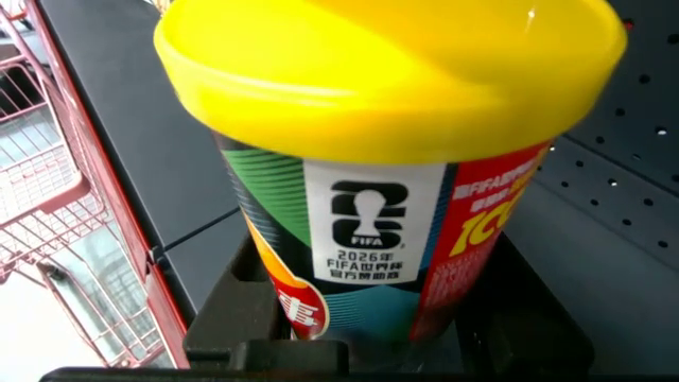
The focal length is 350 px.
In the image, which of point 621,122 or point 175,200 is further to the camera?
point 175,200

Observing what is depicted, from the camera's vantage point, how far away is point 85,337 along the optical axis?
1.071m

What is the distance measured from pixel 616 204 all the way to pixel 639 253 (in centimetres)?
4.0

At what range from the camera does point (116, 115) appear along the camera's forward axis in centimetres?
37.5

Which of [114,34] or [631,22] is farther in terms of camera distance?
[114,34]

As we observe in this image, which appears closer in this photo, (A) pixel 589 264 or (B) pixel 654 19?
(B) pixel 654 19

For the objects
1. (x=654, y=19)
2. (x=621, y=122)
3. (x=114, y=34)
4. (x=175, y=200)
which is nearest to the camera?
(x=654, y=19)

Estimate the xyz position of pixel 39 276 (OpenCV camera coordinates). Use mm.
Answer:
(-1008, 287, 1158)

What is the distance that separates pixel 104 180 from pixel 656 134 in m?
0.447

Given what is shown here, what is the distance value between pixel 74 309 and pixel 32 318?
11.2cm

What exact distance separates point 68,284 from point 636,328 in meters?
1.498

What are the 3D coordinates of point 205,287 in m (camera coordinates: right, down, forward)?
(-0.093, 0.066, 0.239)

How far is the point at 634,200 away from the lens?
0.256 meters

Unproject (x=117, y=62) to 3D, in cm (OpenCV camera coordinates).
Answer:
(-29.6, -17.0, 45.7)

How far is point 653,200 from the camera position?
24.7 centimetres

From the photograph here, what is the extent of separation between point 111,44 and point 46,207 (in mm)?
294

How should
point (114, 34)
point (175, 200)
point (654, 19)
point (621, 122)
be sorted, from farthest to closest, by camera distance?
1. point (114, 34)
2. point (175, 200)
3. point (621, 122)
4. point (654, 19)

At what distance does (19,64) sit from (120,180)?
2.569ft

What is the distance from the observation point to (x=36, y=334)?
1.080 metres

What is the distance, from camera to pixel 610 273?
0.253 metres

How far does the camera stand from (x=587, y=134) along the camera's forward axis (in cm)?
26.1

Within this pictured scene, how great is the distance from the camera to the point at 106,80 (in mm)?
425

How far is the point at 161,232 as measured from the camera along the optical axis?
27.0cm
